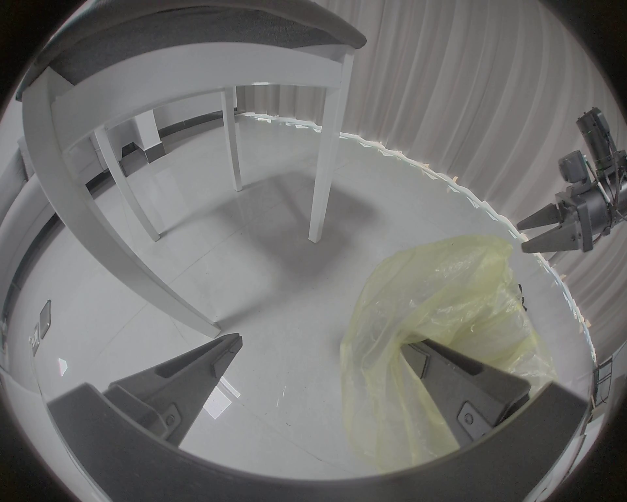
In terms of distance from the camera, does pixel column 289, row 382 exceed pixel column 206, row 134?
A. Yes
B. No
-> B. No
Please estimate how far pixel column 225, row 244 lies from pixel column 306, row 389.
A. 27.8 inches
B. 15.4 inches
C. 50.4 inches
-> B. 15.4 inches
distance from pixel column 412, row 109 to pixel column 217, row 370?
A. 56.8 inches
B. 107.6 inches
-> A. 56.8 inches
